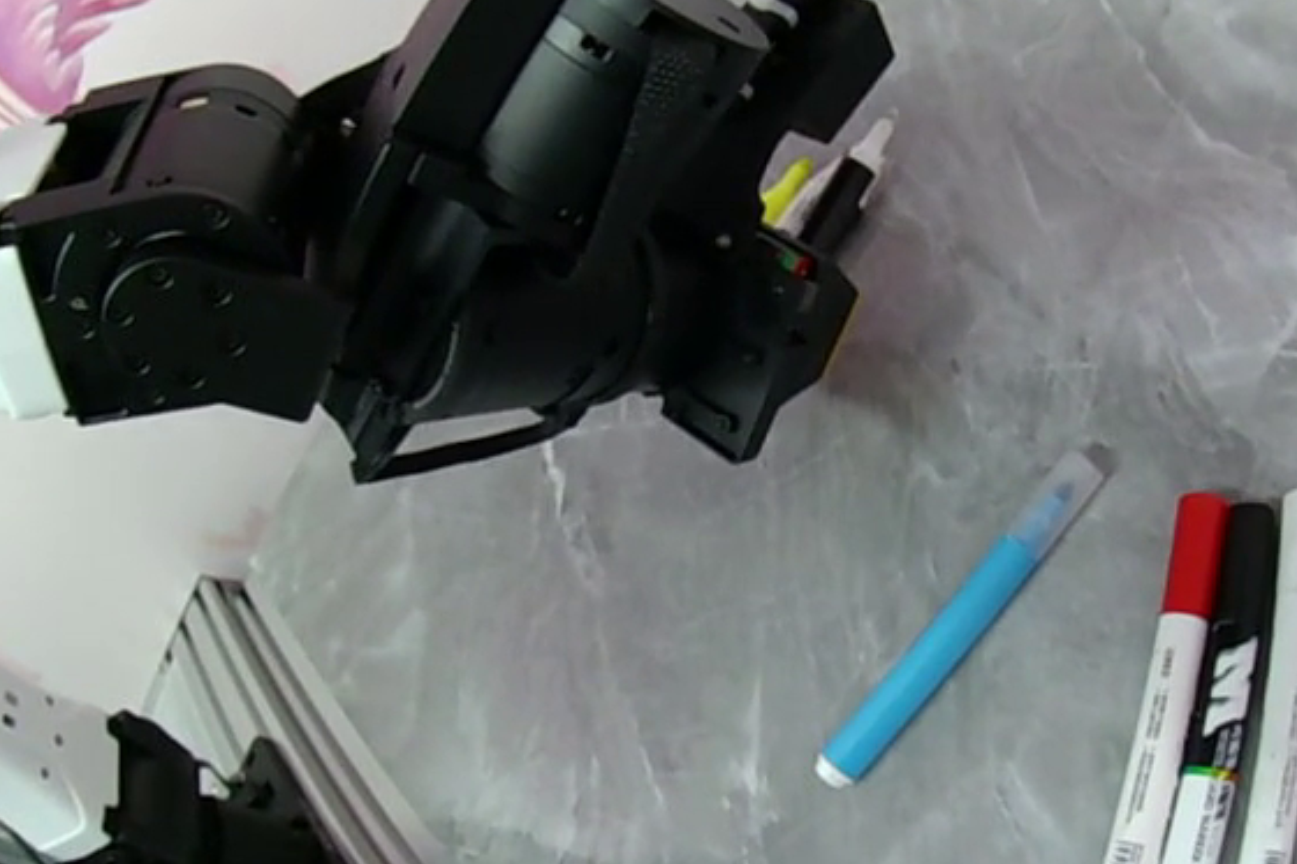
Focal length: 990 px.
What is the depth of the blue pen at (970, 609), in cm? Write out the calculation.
Actual size ≈ 13.6 cm
Edges: (829, 781), (1097, 456)
Apparent size = √((1097 - 829)² + (781 - 456)²) = 421 px
Distance from the camera = focal length × actual size / apparent size = 990 × 13.6 / 421 = 32.0 cm
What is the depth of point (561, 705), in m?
0.398
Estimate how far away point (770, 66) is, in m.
0.272
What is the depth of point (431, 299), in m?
0.205
